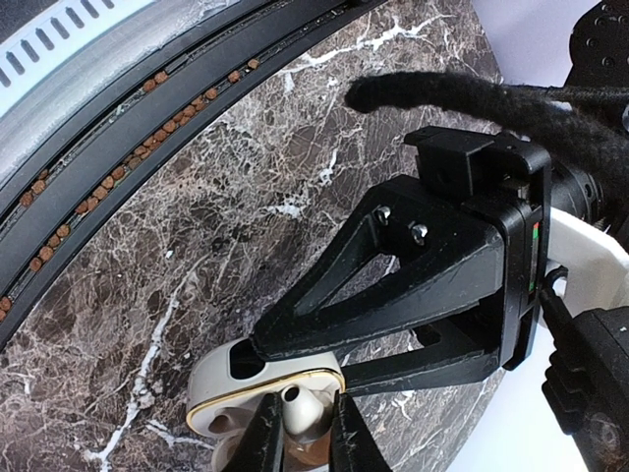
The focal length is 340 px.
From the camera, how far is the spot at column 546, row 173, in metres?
0.084

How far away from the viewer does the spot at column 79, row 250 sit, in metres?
0.165

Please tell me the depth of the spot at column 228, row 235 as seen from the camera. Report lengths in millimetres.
217

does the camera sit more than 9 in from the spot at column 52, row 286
No

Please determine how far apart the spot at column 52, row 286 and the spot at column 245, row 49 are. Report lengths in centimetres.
19.4

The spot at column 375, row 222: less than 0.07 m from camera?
No

